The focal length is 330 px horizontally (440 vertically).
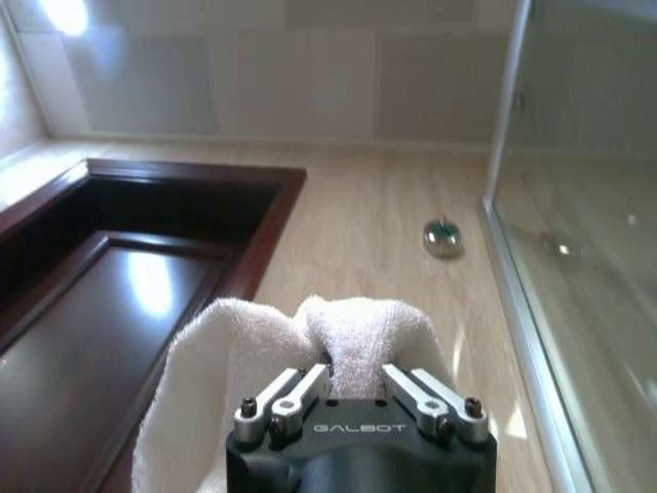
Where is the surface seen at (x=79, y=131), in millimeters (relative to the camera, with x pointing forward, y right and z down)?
(1445, -1101, -384)

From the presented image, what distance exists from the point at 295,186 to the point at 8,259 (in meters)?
0.795

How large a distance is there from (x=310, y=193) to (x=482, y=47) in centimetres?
64.0

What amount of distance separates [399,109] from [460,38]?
243 mm

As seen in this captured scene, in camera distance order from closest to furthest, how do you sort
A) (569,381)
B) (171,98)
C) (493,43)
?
(569,381), (493,43), (171,98)

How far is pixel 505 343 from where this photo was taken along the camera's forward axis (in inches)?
23.22

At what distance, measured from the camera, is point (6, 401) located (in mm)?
658

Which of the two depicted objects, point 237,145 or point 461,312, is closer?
point 461,312

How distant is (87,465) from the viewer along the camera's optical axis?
563 millimetres

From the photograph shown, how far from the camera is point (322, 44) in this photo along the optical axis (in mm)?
1129

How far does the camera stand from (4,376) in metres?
0.708

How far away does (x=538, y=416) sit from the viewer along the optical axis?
0.479 meters

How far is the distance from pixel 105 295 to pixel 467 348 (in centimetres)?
87.5

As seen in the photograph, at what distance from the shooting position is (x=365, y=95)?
1172mm

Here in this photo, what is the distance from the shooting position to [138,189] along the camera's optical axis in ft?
3.700

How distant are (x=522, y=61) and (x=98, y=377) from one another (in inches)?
40.75

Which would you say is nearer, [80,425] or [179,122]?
[80,425]

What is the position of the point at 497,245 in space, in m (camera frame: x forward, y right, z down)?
(0.750, 0.370, -0.007)

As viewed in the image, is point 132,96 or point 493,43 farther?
point 132,96

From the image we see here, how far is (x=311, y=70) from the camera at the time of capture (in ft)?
3.835

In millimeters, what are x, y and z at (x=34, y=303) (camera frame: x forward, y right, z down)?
(874, -785, 106)

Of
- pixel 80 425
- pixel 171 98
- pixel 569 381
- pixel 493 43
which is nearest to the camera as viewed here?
pixel 569 381

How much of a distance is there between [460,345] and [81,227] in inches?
47.53
